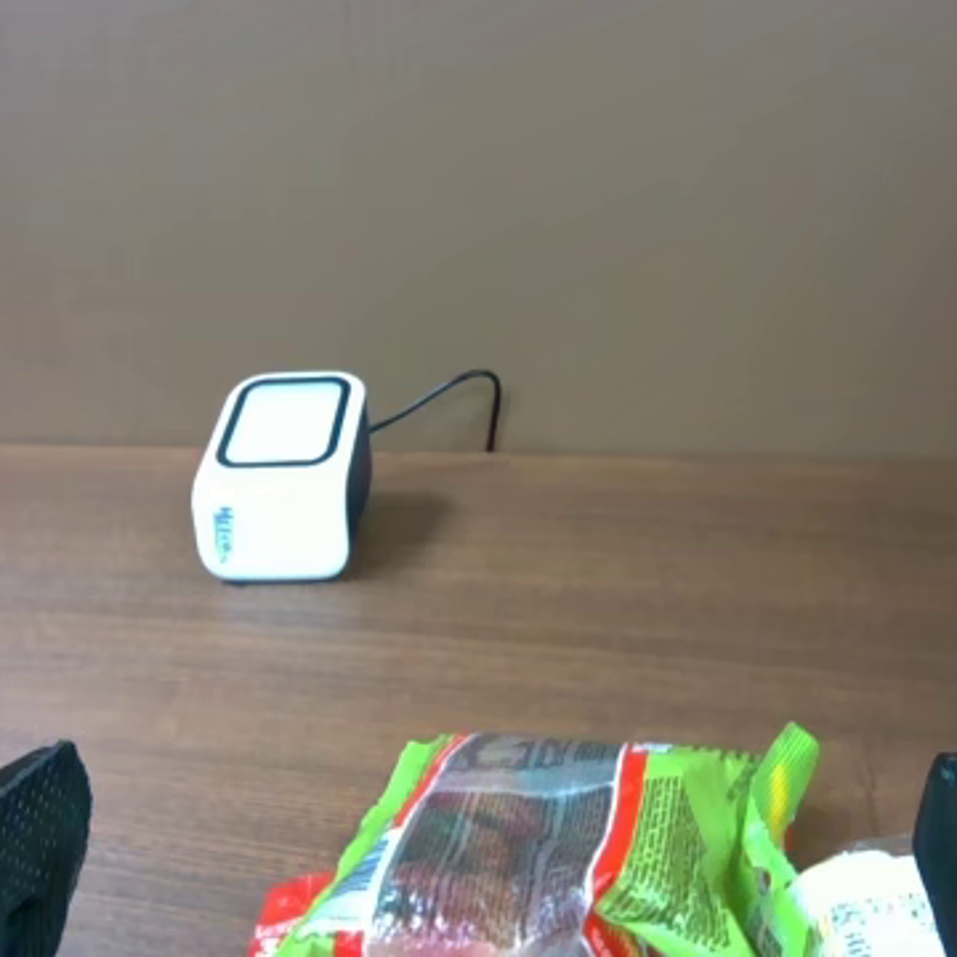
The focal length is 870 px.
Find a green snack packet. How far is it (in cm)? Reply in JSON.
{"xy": [543, 846], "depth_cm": 25.4}
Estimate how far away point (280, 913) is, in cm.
28.8
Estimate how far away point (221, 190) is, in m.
0.597
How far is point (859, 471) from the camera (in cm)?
59.2
